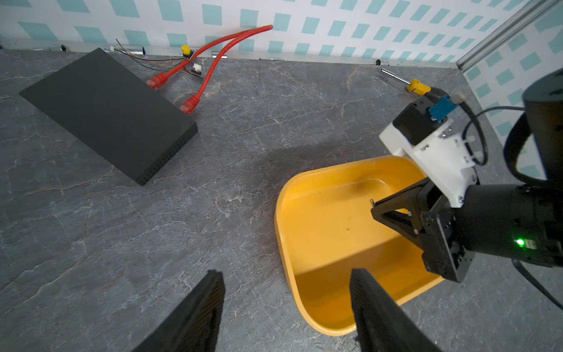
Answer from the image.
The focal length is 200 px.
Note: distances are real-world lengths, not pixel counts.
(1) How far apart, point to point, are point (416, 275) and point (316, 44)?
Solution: Straight line: 43.4 cm.
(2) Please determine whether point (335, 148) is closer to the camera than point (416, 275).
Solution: No
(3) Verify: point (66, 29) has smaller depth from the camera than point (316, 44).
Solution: Yes
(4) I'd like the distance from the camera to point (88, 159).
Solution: Estimated at 24.0 cm.
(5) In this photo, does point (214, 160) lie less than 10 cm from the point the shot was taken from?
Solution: No
